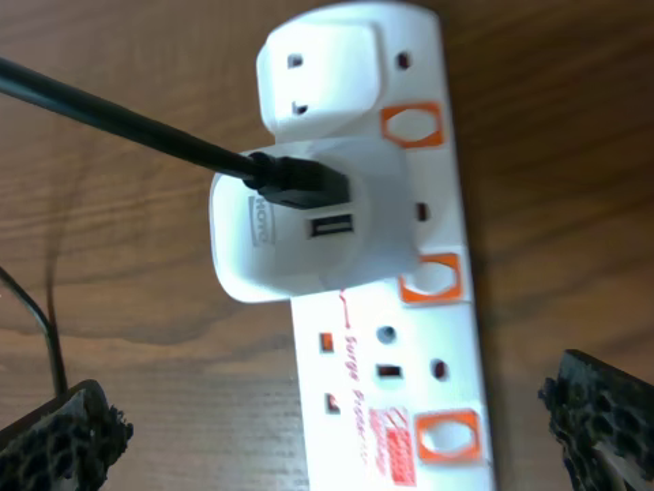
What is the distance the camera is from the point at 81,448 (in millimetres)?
83

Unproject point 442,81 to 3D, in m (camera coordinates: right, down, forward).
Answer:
(0.041, -0.059, 0.160)

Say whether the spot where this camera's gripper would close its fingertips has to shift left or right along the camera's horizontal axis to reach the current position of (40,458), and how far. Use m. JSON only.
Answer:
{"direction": "left", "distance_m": 0.044}

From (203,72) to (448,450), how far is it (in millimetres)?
197

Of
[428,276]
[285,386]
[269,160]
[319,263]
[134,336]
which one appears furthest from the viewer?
[134,336]

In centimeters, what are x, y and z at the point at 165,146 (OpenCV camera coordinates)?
(-3.0, -1.8, 8.0)

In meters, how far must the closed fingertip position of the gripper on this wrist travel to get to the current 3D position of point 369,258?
0.05

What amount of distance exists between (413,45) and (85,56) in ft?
0.62

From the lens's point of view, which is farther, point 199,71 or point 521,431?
point 199,71

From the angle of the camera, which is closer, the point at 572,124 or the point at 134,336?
the point at 572,124

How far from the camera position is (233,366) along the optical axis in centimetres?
20.7

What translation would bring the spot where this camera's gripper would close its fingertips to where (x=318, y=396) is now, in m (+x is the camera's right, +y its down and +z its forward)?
(-0.001, 0.022, 0.071)

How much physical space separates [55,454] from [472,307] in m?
0.13

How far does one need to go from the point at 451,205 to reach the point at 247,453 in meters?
0.14

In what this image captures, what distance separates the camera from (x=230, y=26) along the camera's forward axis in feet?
0.69

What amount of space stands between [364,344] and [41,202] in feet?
0.69

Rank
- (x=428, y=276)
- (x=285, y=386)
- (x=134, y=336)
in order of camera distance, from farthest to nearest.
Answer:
1. (x=134, y=336)
2. (x=285, y=386)
3. (x=428, y=276)

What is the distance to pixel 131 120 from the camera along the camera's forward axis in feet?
0.25

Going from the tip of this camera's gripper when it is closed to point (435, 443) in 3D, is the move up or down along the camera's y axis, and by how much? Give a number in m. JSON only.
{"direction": "down", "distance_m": 0.034}

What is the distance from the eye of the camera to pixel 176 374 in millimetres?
218

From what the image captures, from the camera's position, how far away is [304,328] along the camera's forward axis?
0.17 meters

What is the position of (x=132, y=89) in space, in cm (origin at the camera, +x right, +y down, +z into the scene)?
(-10.3, -8.3, 23.0)

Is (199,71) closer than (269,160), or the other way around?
(269,160)

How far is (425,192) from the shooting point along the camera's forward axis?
6.18 inches

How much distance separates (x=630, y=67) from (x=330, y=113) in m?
0.11

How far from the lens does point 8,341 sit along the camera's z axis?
25.7 cm

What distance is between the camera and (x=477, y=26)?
0.575ft
